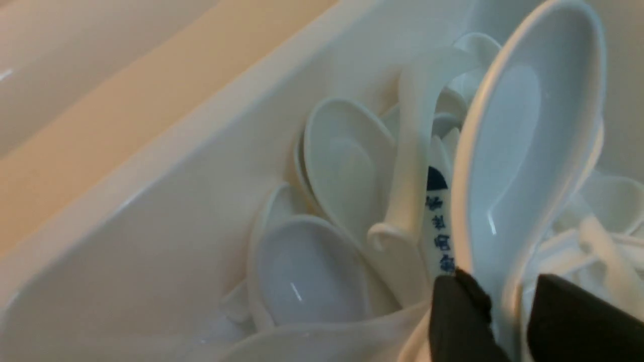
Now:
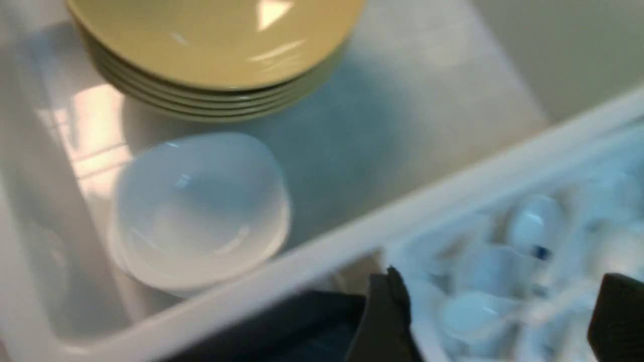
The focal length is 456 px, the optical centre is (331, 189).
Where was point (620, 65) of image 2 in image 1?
out of view
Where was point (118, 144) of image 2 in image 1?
out of view
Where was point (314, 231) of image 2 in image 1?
out of view
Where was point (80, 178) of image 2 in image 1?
out of view
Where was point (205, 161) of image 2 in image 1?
out of view
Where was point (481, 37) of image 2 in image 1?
out of view
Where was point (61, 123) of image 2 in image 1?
out of view
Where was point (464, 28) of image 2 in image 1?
out of view
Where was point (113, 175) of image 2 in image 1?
out of view
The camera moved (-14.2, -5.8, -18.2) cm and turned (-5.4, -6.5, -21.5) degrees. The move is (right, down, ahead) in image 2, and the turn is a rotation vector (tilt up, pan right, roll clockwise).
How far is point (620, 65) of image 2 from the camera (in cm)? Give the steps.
Match in image 1: out of view, so can't triangulate
Depth ≈ 41.1 cm
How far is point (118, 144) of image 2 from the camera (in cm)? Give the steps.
Match in image 1: out of view, so can't triangulate
Depth ≈ 42.0 cm
